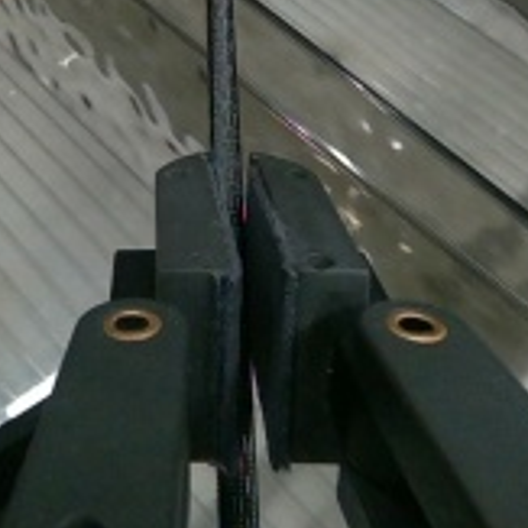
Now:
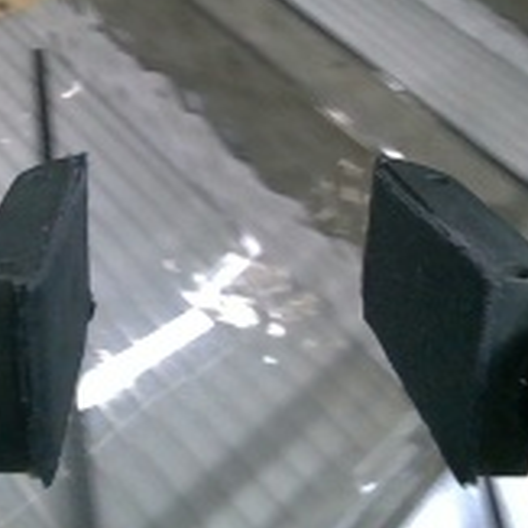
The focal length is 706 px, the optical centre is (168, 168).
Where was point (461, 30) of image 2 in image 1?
[457, 15]
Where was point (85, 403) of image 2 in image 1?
hidden
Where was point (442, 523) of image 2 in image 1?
out of view
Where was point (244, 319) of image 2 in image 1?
hidden
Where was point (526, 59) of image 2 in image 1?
[527, 46]
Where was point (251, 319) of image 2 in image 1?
hidden
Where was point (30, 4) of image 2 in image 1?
out of view
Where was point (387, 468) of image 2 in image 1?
hidden
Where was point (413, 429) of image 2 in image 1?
hidden
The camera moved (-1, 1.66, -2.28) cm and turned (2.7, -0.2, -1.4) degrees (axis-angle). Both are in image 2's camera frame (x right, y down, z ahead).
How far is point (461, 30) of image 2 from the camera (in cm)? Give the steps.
In image 1: (457, 15)
Lens distortion: small
Without the rotation = (457, 15) rotated by (-2.7, 0.2, 1.4) degrees = (461, 56)
Disparity in y = 56 - 30 = 26 px
Pixels from centre = 56 - 168 = -112 px
Depth = (focal length * move down - pixels from centre * move ahead) / disparity = (706 * 1.66 - (-112) * (-2.28)) / 26 = (1171.96 - 255.36) / 26 = 916.6 / 26 = 35.3 cm
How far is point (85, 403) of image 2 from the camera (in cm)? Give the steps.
In image 1: hidden, so can't triangulate
Depth: about 21.1 cm
